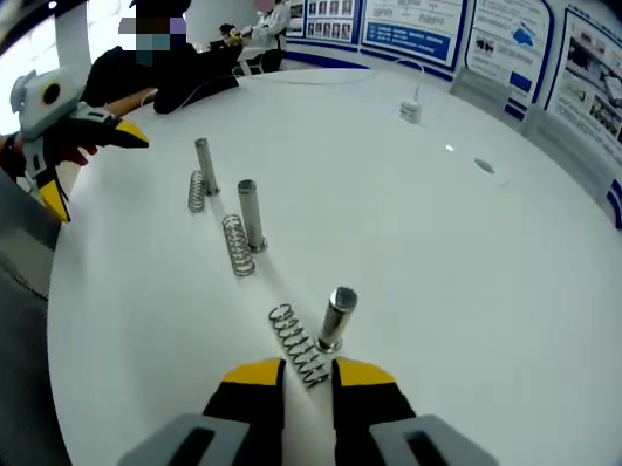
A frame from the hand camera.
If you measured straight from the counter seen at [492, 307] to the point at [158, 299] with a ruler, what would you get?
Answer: about 259 millimeters
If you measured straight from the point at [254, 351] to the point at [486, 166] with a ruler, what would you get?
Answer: about 420 millimeters
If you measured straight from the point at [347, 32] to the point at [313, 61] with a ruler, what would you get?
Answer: about 774 millimeters
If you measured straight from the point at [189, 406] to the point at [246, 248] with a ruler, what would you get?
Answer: about 117 millimeters
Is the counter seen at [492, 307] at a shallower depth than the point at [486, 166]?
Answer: yep
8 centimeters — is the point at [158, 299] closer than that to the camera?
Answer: nope
